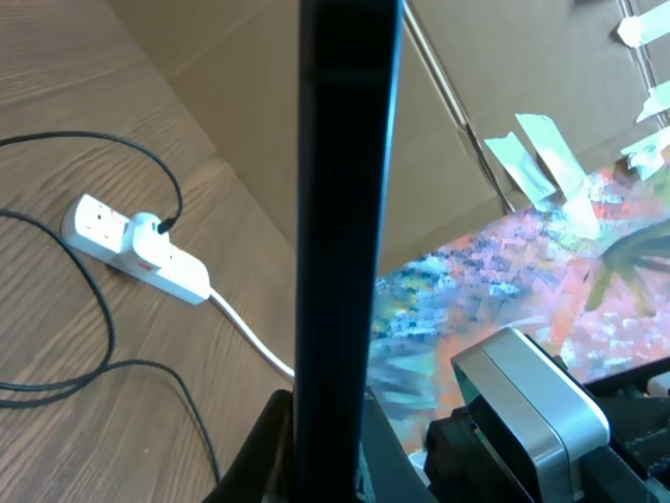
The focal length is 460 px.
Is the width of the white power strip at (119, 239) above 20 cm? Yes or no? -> No
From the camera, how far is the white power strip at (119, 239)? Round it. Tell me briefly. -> 51 cm, roughly.
